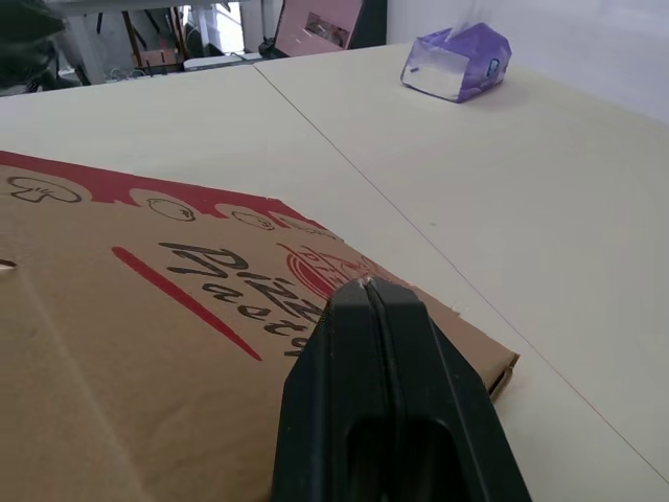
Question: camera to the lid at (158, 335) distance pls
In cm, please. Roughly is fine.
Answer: ~9cm.

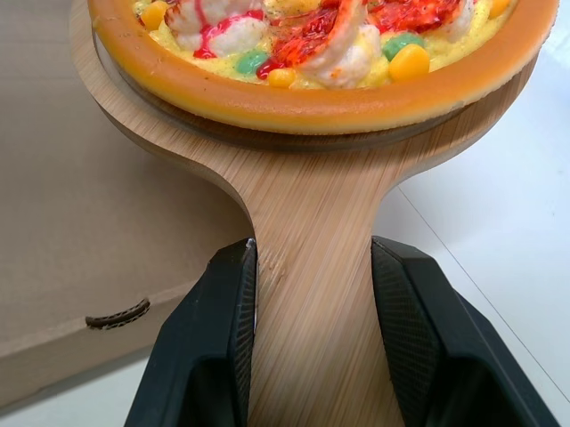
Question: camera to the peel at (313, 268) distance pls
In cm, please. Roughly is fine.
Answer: ~9cm.

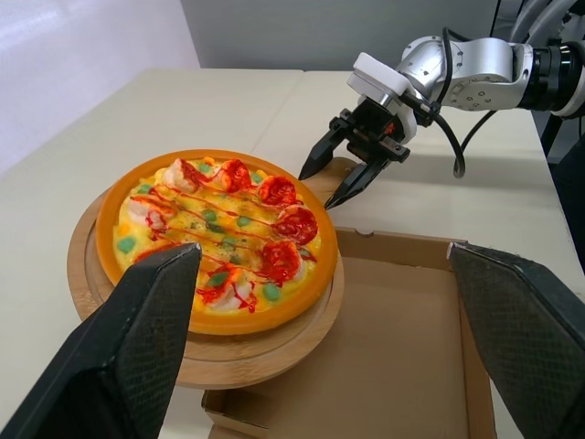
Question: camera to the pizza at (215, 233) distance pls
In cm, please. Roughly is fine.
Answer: ~24cm.

